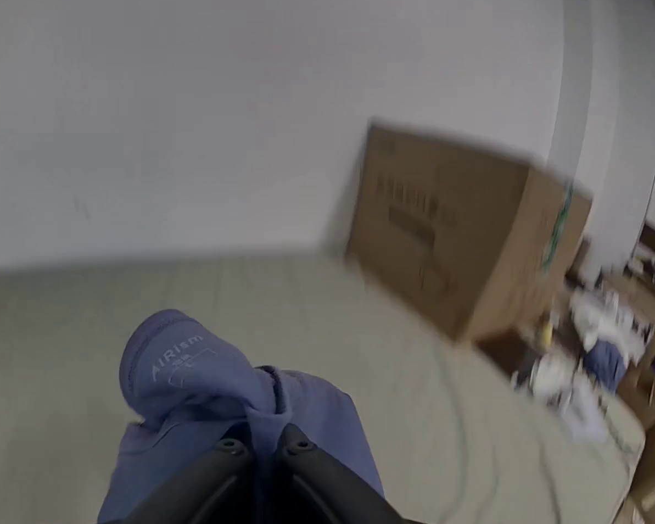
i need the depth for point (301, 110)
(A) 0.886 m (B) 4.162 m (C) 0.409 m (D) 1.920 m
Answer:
A
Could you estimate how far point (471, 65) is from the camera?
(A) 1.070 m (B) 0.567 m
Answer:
A
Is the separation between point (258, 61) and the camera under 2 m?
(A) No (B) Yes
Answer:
B
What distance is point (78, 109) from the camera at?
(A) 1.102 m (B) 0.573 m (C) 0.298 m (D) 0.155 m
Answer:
B
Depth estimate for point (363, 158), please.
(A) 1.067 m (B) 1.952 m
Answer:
A
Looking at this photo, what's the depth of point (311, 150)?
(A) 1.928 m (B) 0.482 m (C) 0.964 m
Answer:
C
